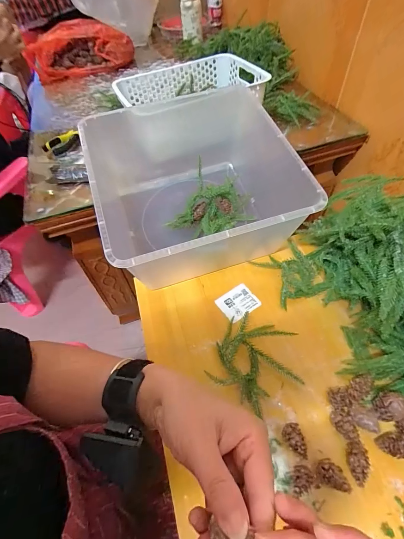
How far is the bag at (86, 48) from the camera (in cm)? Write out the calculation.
Edges: (26, 59), (130, 39)
Physical size ≈ 38.5 cm
Apparent size = sqrt((130 - 26)^2 + (59 - 39)^2) = 106 px
Focal length ≈ 280 px
Distance from the camera = focal length * physical size / apparent size = 280 * 38.5 / 106 = 101.7 cm
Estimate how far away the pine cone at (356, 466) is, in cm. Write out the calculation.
Edges: (350, 440), (363, 486)
Physical size ≈ 5.1 cm
Apparent size = sqrt((363 - 350)^2 + (486 - 440)^2) = 48 px
Distance from the camera = focal length * physical size / apparent size = 280 * 5.1 / 48 = 29.8 cm
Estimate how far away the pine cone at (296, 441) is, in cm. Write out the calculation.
Edges: (286, 423), (304, 459)
Physical size ≈ 4.6 cm
Apparent size = sqrt((304 - 286)^2 + (459 - 423)^2) = 40 px
Distance from the camera = focal length * physical size / apparent size = 280 * 4.6 / 40 = 32.2 cm
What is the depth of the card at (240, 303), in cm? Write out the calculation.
Edges: (222, 313), (252, 293)
Physical size ≈ 5.7 cm
Apparent size = sqrt((252 - 222)^2 + (313 - 293)^2) = 36 px
Distance from the camera = focal length * physical size / apparent size = 280 * 5.7 / 36 = 44.3 cm
